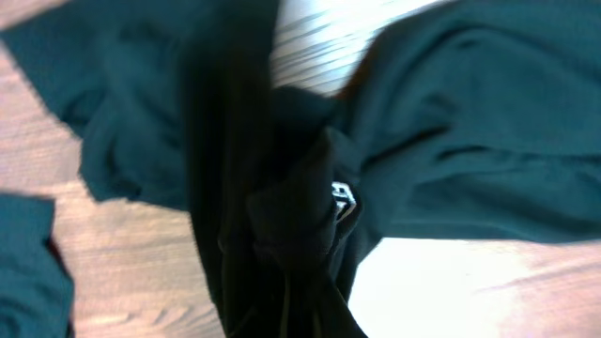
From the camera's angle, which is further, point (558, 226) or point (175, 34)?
point (558, 226)

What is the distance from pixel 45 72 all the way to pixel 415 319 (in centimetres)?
40.6

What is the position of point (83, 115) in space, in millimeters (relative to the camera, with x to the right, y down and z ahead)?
(-169, -42, 234)

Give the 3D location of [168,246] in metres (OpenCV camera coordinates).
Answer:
(-0.129, 0.074, 0.294)

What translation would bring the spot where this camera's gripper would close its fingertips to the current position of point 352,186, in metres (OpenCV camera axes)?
(0.038, -0.021, 0.130)

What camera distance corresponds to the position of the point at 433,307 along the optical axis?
0.324m

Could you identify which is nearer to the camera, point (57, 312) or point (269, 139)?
point (269, 139)

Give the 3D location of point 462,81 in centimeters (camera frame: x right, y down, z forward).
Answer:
(11.5, -6.3, 21.6)

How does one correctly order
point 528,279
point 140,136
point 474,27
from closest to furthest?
point 474,27, point 140,136, point 528,279

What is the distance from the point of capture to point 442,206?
250 millimetres

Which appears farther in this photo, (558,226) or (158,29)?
(558,226)

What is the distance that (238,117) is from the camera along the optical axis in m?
0.219

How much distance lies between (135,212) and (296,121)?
17.4 cm

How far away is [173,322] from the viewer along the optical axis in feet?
1.112

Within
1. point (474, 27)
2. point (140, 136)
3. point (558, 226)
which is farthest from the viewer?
point (558, 226)

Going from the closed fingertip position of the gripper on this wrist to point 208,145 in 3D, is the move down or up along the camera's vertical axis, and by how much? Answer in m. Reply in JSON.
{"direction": "up", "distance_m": 0.051}

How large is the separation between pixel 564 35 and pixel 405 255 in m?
0.213

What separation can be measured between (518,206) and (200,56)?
0.278 meters

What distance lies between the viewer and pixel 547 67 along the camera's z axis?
21.2cm

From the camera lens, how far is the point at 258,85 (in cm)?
21.8

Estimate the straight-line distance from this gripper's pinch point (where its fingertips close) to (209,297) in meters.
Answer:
0.245

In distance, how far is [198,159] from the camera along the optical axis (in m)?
0.227

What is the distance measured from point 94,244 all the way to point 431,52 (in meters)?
0.339

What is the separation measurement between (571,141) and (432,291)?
0.185 meters

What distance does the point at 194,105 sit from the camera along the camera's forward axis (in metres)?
0.218

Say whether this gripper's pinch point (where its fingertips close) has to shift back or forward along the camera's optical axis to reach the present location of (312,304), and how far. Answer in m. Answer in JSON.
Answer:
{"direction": "back", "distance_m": 0.028}

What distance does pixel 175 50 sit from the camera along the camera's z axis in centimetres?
21.0
